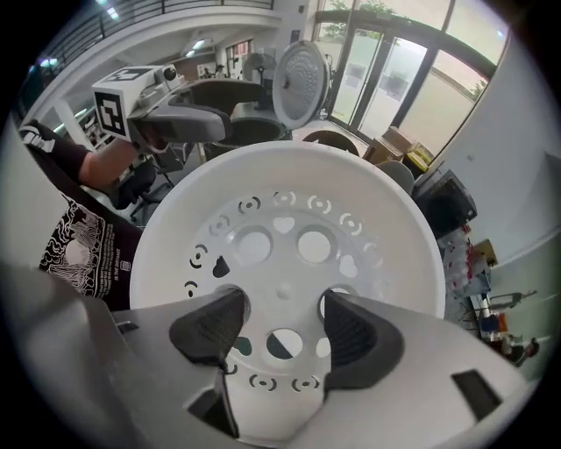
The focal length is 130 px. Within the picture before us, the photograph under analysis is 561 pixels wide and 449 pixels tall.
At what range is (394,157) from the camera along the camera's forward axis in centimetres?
208.3

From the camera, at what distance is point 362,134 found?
10.852 feet

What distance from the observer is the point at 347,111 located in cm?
320.9

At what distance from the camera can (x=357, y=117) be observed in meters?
3.103

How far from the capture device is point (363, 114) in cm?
288.4

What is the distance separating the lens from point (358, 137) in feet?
11.303

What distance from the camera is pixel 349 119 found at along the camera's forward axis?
334.3cm

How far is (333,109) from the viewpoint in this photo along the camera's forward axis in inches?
138.38

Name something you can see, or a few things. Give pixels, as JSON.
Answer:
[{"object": "tray", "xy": [288, 219]}]

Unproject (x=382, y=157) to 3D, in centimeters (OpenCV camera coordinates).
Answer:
(218.1, -152.7, 230.4)
